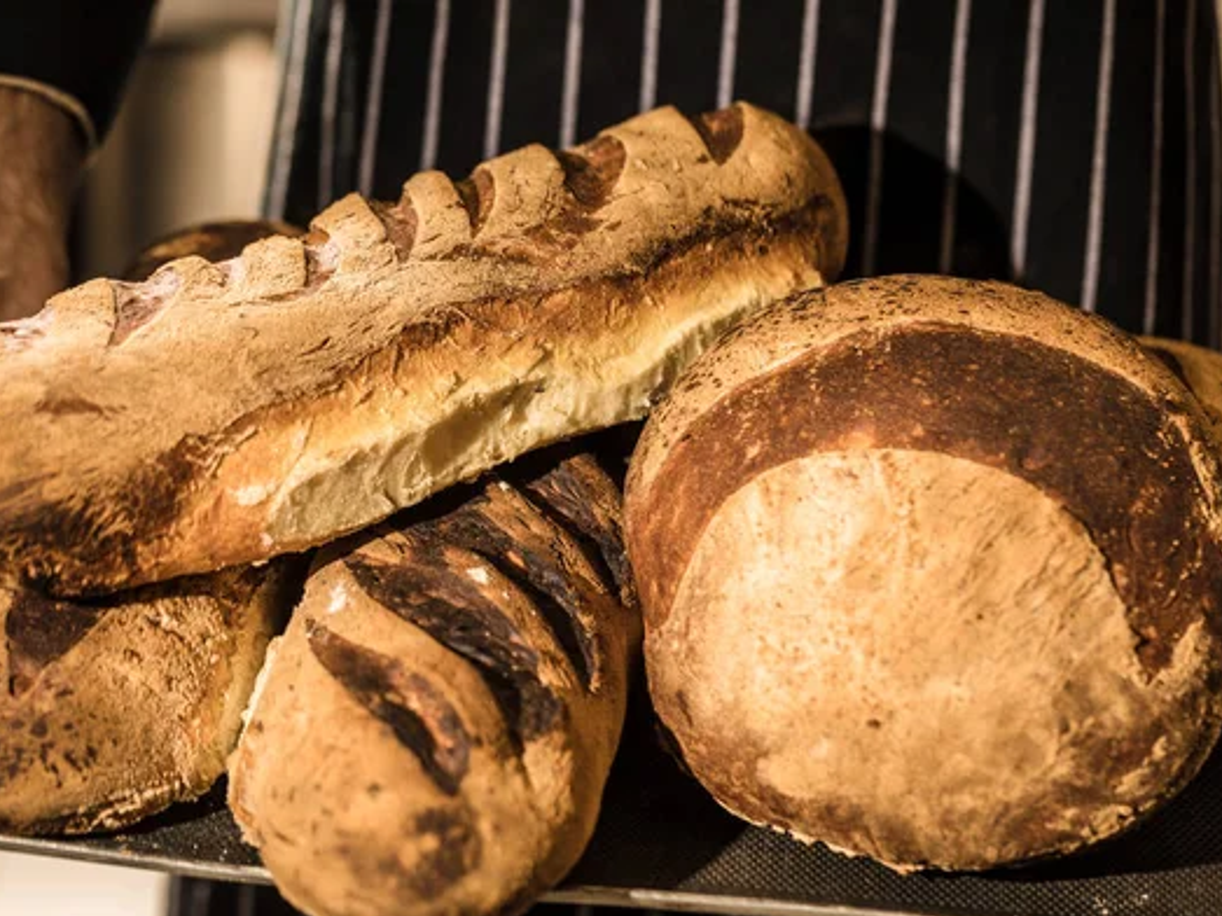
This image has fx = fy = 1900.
How wide is the loaf of bread at x=935, y=576 from the gripper's point of view? (Unit: mm) No need to be exact.
220 mm
